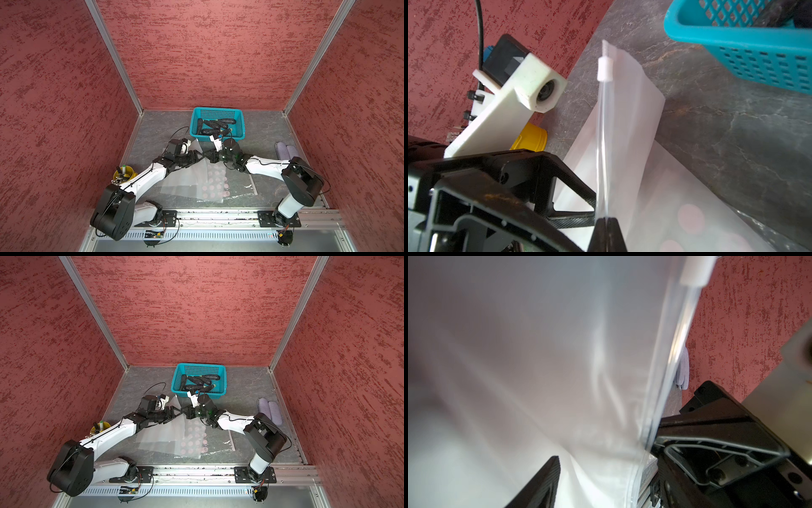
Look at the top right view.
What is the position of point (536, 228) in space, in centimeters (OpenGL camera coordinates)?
(-3.6, -4.6, -8.3)

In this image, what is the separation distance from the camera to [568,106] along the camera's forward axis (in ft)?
1.502

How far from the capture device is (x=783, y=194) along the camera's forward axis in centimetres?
14.9

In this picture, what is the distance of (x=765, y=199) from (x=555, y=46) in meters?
0.580

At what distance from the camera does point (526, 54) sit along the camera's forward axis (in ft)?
0.375

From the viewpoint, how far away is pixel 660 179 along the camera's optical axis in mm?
222

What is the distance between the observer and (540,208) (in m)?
0.163

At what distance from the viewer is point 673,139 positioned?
0.233 meters

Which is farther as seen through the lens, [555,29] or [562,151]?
[555,29]

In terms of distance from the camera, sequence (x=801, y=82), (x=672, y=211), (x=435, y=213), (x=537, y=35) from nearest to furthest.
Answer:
(x=435, y=213) → (x=801, y=82) → (x=672, y=211) → (x=537, y=35)

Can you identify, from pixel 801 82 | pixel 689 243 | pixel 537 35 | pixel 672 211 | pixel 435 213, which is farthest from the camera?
pixel 537 35

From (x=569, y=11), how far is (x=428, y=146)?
530 mm

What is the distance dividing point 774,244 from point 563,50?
1.975 feet

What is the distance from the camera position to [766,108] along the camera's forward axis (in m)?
0.181

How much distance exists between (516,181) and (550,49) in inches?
19.81

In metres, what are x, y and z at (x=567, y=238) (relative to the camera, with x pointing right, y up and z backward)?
(-0.022, -0.054, -0.089)

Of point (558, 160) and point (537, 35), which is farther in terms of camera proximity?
point (537, 35)

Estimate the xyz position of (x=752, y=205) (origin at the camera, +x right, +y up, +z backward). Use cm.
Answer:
(12.8, -6.7, -15.9)

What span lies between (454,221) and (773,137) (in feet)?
0.804

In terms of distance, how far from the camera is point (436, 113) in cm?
44.5

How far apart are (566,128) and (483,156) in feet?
0.999

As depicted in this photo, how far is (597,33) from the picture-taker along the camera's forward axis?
521 millimetres

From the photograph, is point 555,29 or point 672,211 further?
point 555,29
